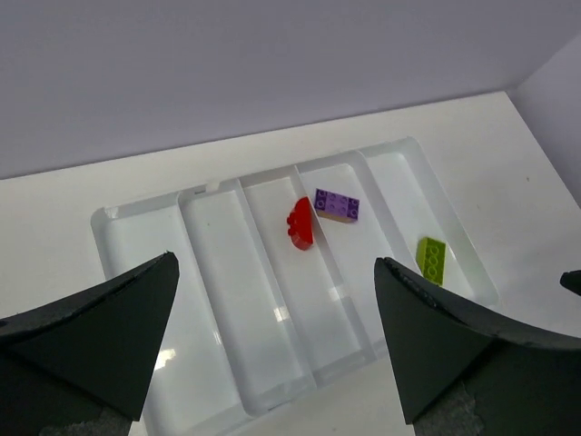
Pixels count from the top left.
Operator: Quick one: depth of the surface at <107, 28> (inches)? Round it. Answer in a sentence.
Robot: Along the camera's viewing axis, the surface at <107, 28> is 12 inches out.
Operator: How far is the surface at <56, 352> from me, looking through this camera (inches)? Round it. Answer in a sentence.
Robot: The camera is separated from the surface at <56, 352> by 3 inches.
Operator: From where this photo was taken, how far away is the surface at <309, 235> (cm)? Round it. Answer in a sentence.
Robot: The camera is separated from the surface at <309, 235> by 44 centimeters.
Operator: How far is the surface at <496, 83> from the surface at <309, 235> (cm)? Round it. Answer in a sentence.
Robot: As the crow flies, the surface at <496, 83> to the surface at <309, 235> is 51 centimeters.
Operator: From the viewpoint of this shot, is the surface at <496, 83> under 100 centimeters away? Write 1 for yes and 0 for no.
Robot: 1
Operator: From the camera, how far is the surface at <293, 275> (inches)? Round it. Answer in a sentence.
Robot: Looking through the camera, the surface at <293, 275> is about 18 inches away.
